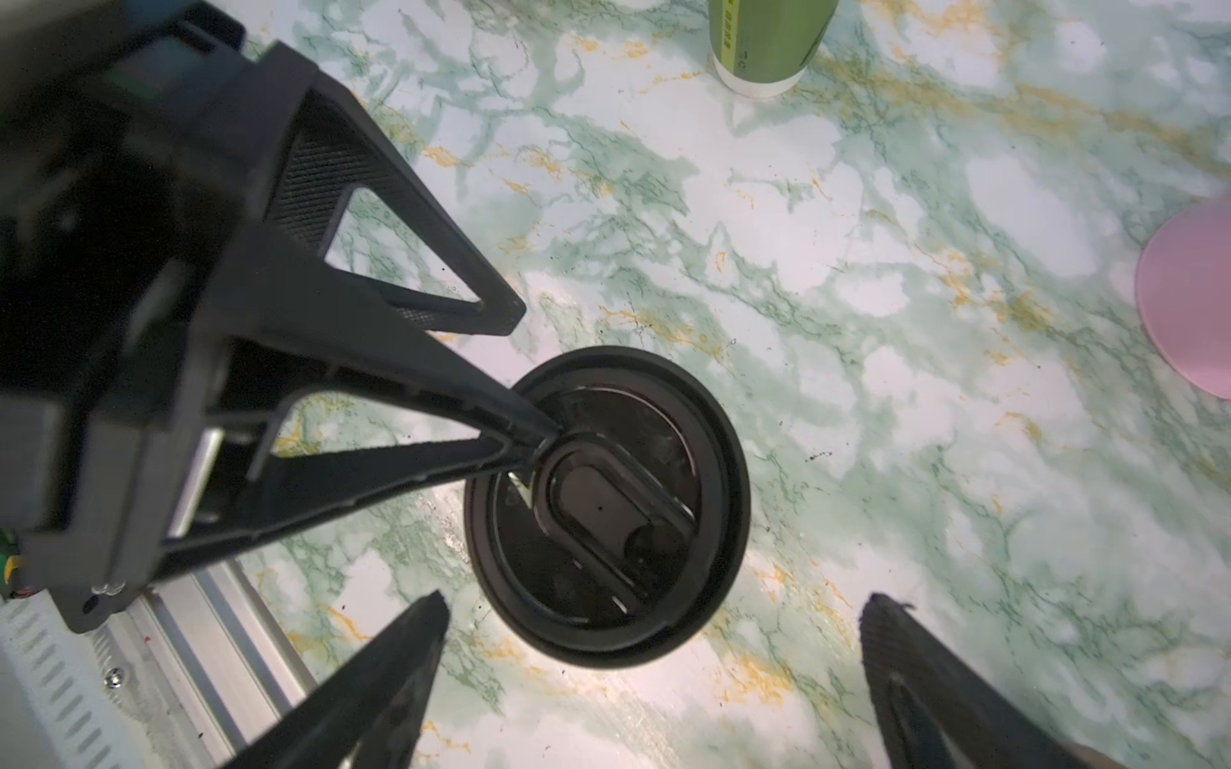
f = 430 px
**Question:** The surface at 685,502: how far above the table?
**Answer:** 11.8cm

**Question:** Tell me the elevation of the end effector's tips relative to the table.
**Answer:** 14.2cm

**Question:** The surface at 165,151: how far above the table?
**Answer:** 19.0cm

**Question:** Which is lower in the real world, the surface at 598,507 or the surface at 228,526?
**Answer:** the surface at 598,507

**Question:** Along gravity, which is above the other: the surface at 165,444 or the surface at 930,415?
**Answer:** the surface at 165,444

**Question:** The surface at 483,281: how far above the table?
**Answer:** 10.9cm

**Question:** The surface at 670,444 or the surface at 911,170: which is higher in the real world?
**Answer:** the surface at 670,444

